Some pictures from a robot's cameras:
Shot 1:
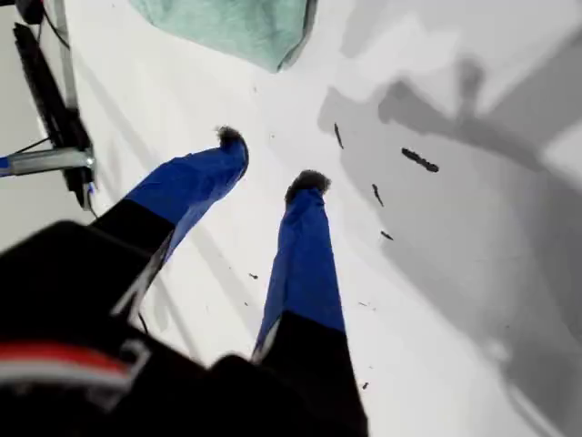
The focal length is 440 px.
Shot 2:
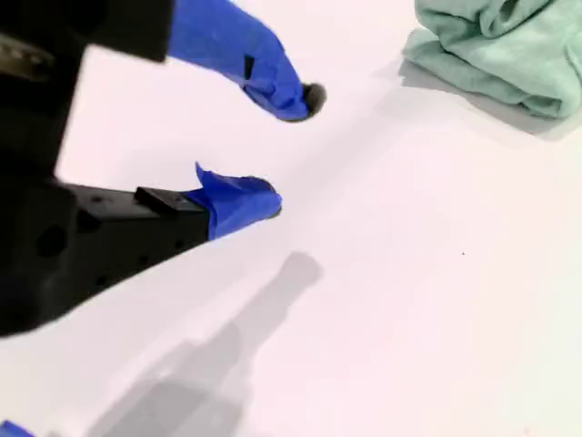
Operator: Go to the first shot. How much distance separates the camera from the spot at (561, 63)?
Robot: In camera coordinates, the spot at (561, 63) has a depth of 11.0 cm.
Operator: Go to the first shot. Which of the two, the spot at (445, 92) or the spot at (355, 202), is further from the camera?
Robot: Between the spot at (445, 92) and the spot at (355, 202), the more distant from the lens is the spot at (355, 202).
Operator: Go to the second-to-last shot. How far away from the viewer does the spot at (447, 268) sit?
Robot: The spot at (447, 268) appears at a camera distance of 14.9 cm.
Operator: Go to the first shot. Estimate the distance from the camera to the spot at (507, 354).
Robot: The distance between the lens and the spot at (507, 354) is 13.9 cm.
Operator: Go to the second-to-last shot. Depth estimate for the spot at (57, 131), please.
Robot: Seen from the camera, the spot at (57, 131) lies at a depth of 66.3 cm.
